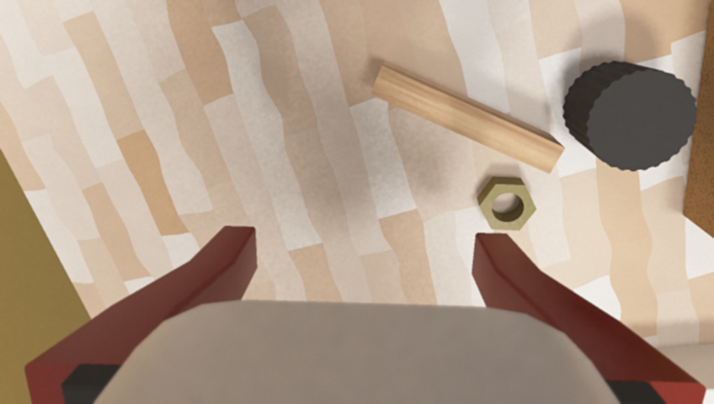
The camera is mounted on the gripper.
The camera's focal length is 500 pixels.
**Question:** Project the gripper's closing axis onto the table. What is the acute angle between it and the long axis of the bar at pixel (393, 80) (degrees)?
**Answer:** 22 degrees

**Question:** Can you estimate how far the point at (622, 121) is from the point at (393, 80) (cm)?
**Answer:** 7.6 centimetres

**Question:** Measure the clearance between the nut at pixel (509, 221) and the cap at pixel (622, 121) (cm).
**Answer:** 2.5 centimetres

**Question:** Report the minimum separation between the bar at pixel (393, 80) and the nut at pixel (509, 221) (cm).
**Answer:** 1.0 centimetres

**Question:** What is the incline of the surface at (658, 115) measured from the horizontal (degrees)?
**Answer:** 0 degrees

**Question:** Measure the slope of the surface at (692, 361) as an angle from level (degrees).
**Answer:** 90 degrees

